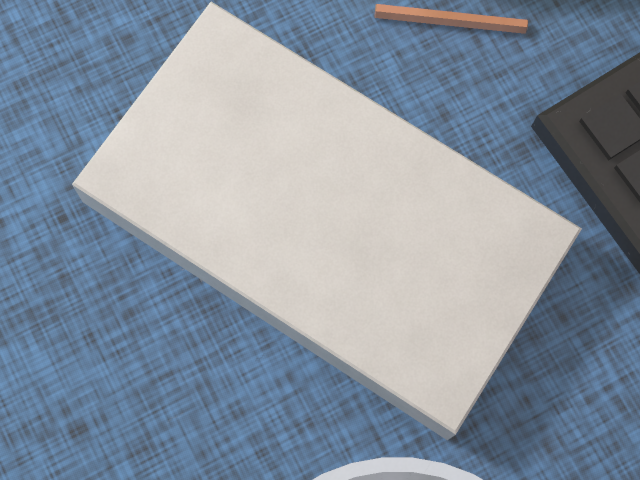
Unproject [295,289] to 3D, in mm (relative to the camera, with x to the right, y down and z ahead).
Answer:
(-7, 15, 333)

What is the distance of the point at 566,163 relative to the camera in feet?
1.178

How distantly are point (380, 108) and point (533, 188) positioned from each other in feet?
0.195

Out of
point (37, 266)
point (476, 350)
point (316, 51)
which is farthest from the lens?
point (316, 51)

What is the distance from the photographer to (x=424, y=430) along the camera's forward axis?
342 millimetres

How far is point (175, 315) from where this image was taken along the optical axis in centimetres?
35.0

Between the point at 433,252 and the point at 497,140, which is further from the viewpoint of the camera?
the point at 497,140

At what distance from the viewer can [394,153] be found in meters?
0.345

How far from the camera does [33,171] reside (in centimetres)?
36.2

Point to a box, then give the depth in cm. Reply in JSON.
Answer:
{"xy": [328, 218], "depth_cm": 33.9}

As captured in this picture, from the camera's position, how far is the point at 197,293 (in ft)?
1.156

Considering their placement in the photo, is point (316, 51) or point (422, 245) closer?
point (422, 245)

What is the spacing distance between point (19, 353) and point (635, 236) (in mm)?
199

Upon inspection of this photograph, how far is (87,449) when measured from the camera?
338mm

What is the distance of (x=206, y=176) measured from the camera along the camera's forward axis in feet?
1.122

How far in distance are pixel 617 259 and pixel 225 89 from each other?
0.457ft

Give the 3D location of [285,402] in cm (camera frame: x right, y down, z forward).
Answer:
(-1.1, 5.1, 34.4)

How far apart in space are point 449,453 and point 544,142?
10.8 cm
